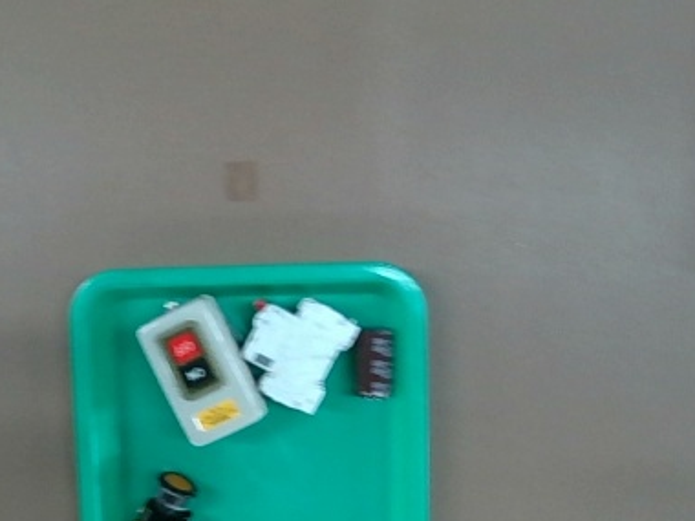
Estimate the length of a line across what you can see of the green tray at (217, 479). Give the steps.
Actual span ≈ 26.3 cm
Edges: (79, 482), (427, 476)
Span in pixels = sqrt((427 - 79)^2 + (482 - 476)^2) = 348 px
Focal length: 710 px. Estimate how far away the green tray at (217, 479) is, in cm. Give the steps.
Depth = focal length * actual span / span in pixels = 710 * 26.3 / 348 = 53.7 cm
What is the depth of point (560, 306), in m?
0.533
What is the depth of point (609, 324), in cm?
53.2
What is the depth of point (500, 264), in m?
0.533
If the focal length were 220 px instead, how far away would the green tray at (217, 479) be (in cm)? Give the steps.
Depth = focal length * actual span / span in pixels = 220 * 26.3 / 348 = 16.6 cm
